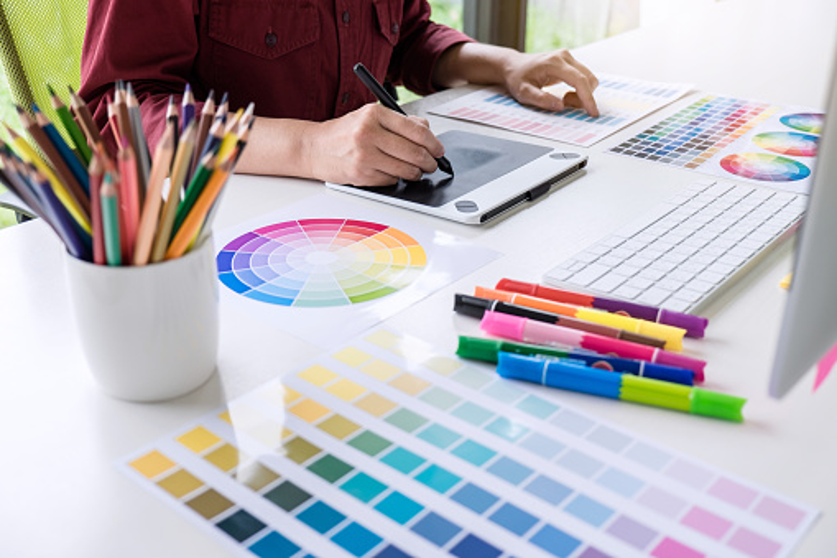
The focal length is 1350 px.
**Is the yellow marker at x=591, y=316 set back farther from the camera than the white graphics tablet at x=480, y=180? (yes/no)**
No.

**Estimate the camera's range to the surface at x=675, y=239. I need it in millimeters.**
1004 mm or so.

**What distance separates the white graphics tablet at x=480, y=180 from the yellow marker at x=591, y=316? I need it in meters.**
I'd say 0.258 m.

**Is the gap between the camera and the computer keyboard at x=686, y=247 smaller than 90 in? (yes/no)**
Yes.

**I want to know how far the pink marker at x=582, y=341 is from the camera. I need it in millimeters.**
861 mm.

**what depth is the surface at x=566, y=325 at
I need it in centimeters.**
Depth: 87.7 cm.

